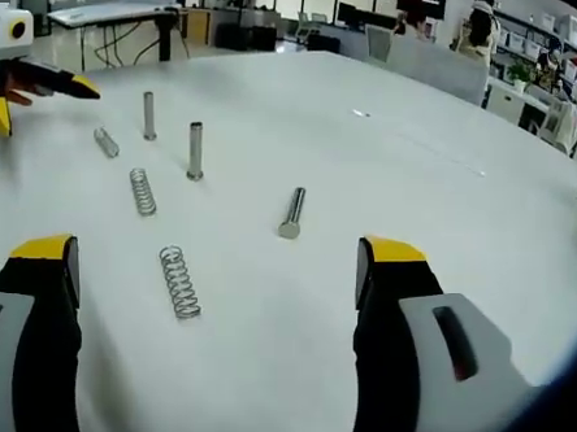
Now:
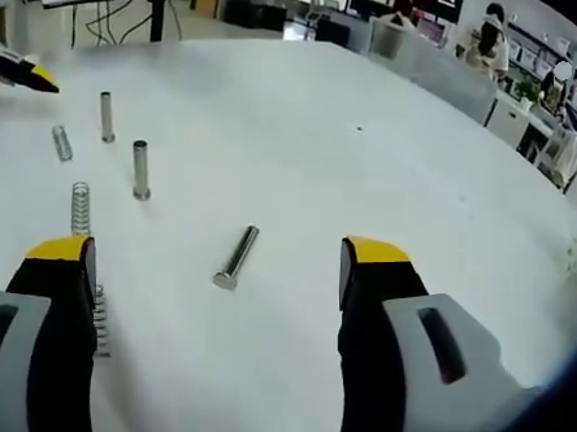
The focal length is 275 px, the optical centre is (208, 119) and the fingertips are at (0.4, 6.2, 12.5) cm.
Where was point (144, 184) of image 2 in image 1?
[198, 165]
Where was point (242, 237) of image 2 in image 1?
[293, 196]
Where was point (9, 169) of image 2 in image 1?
[58, 168]
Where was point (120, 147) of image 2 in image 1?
[163, 143]
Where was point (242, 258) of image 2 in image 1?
[297, 213]
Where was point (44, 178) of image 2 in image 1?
[94, 174]
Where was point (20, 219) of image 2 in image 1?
[79, 208]
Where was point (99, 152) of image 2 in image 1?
[144, 148]
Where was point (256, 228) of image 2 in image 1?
[303, 189]
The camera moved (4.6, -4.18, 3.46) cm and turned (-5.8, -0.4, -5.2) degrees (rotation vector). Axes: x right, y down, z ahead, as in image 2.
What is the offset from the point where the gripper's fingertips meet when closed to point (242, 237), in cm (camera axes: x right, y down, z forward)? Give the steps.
In image 1: (293, 196)
Lens distortion: small
With the camera's turn undone = (293, 196) rotated by (5.8, 0.4, 5.2) degrees = (287, 174)
Disparity in y = 174 − 237 = -63 px
Pixels from centre = 174 − 119 = 55 px
Depth = (focal length × move down − pixels from centre × move ahead) / disparity = (275 × (-4.18) − 55 × 3.46) / (-63) = (-1149.5 − 190.3) / (-63) = -1339.8 / (-63) = 21.3 cm
Right of the camera ≈ 2.8 cm
Down from the camera ≈ 9.8 cm
Offset = (right, down, depth) − fingertips = (2.8, 9.8, 21.3) − (0.4, 6.2, 12.5) = (2.4, 3.6, 8.8) cm
Between the fingers? no
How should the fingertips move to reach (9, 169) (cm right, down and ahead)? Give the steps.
In image 1: (58, 168)
Lens distortion: too large to triangulate
Depth ≈ 23.2 cm
Right of the camera ≈ -21.0 cm
Down from the camera ≈ 5.3 cm
Offset = (right, down, depth) − fingertips = (-21.0, 5.3, 23.2) − (0.4, 6.2, 12.5) = (-21.4, -0.9, 10.7) cm
Between the fingers? no
